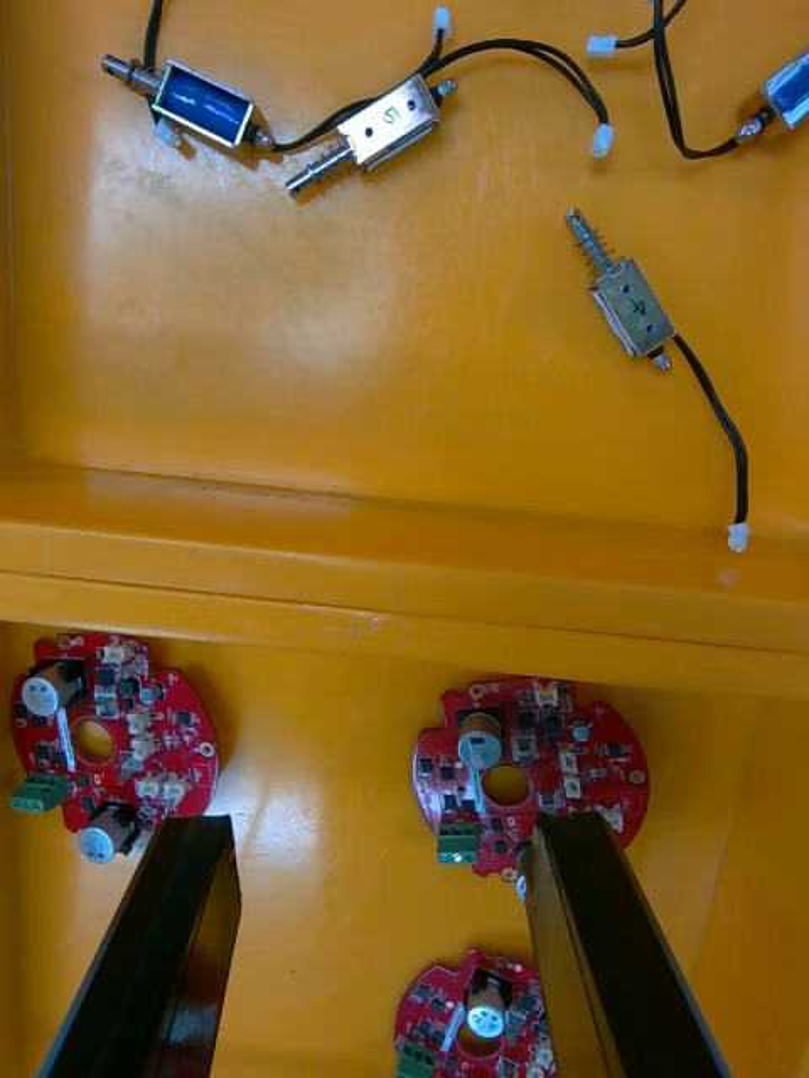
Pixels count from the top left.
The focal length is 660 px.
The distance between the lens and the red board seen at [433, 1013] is 29 cm.
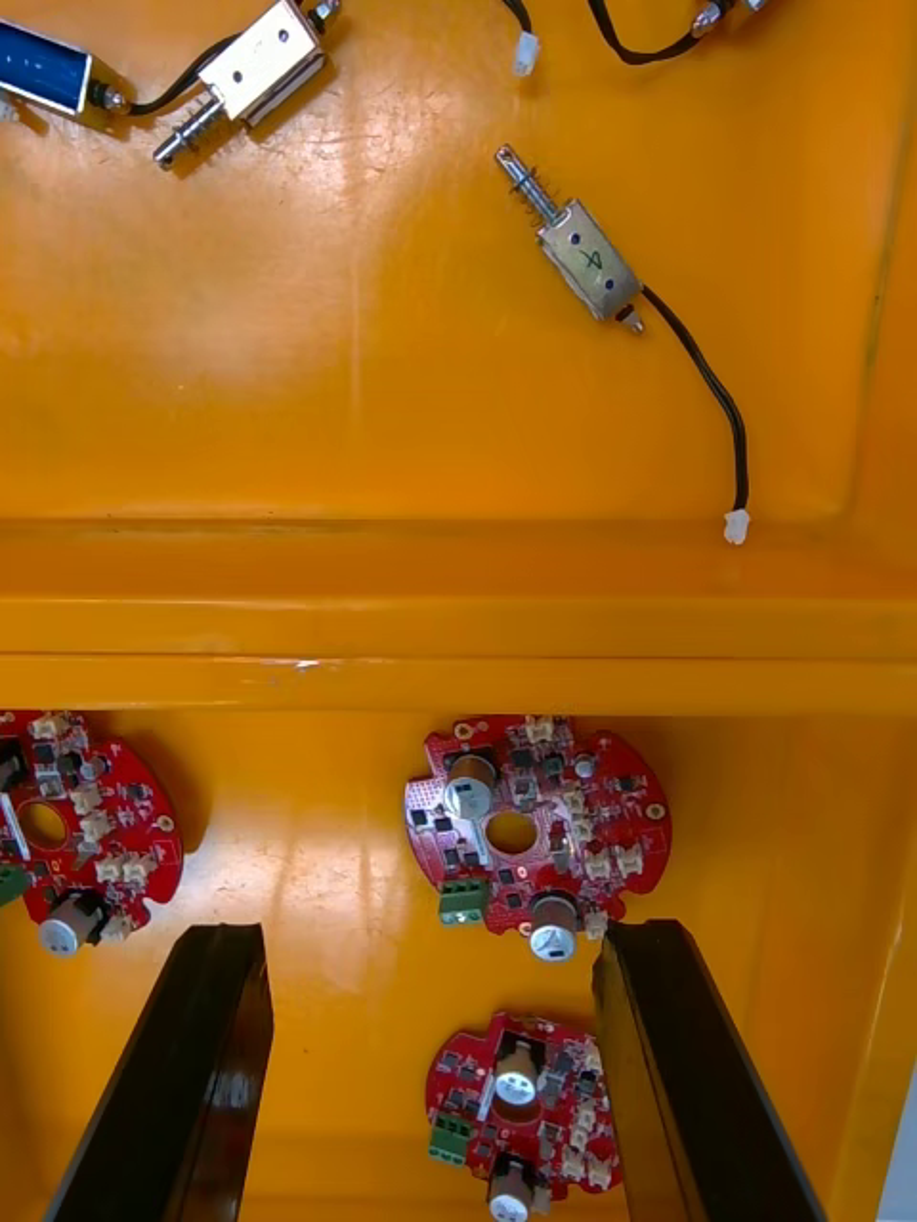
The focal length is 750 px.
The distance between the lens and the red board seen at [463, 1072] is 30 cm.
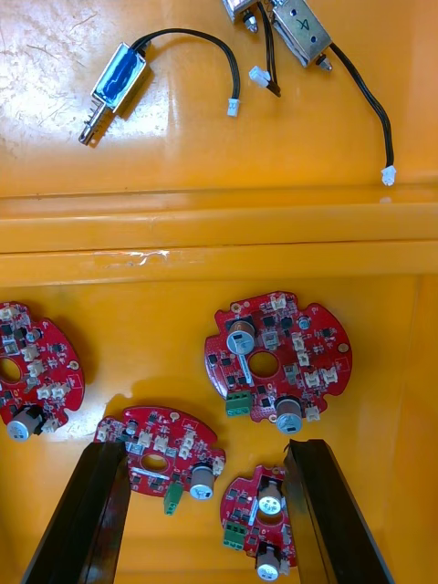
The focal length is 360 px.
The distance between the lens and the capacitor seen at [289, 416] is 22 cm.
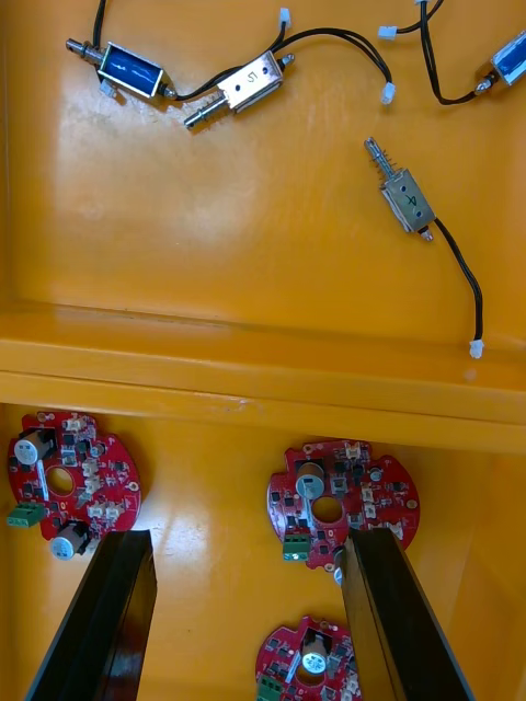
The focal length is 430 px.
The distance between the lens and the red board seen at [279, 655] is 29 cm.
